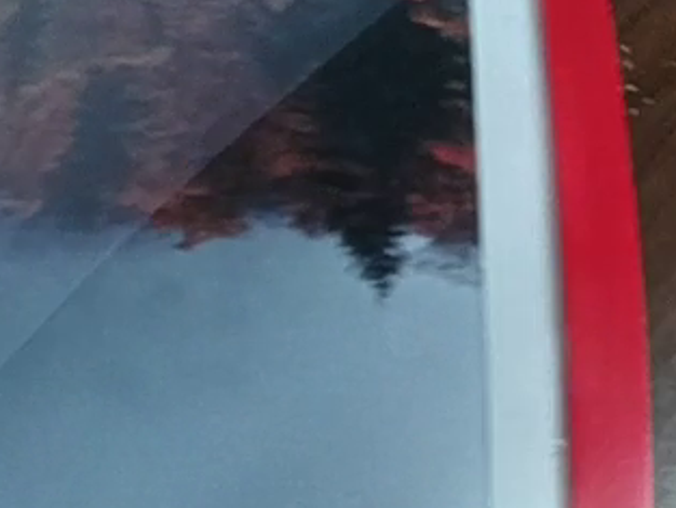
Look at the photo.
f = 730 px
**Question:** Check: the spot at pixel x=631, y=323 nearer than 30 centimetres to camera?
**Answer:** Yes.

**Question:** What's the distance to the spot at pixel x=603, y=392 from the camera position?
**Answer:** Around 17.5 centimetres.

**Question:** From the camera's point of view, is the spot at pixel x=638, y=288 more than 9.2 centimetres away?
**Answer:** Yes.

